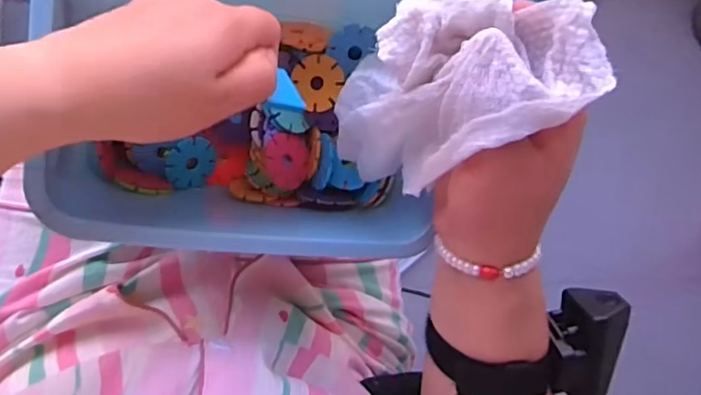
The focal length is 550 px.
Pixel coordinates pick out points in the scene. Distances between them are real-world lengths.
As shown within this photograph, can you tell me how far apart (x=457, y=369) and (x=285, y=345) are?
0.380 ft

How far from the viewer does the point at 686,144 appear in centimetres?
132.2

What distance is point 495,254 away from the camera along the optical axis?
11.53 inches

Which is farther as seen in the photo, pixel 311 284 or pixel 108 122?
pixel 311 284

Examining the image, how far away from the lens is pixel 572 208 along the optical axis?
165.0 centimetres

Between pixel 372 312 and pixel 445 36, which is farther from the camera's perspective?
pixel 372 312

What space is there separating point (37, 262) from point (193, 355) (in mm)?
166

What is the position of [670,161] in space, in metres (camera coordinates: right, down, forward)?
(0.751, -0.085, 1.365)

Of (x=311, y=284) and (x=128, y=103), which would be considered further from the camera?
(x=311, y=284)

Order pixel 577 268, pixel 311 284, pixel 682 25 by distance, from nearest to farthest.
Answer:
pixel 311 284 → pixel 682 25 → pixel 577 268

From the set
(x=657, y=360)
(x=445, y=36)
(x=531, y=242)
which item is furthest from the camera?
(x=657, y=360)

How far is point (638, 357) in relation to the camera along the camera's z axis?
149.0cm

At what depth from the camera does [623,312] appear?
0.340 m

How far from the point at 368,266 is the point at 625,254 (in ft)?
4.097

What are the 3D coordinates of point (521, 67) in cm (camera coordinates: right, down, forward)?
(7.5, -5.8, 25.0)

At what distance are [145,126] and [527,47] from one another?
18.3 centimetres

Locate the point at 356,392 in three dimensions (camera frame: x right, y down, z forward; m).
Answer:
(0.003, 0.138, 0.397)

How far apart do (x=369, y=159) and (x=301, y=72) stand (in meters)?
0.095

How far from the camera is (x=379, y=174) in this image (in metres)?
0.374

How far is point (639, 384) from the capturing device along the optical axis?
1492mm

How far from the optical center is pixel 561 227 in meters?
1.684

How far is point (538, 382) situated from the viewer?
1.080 ft

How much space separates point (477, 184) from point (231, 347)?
0.180 m
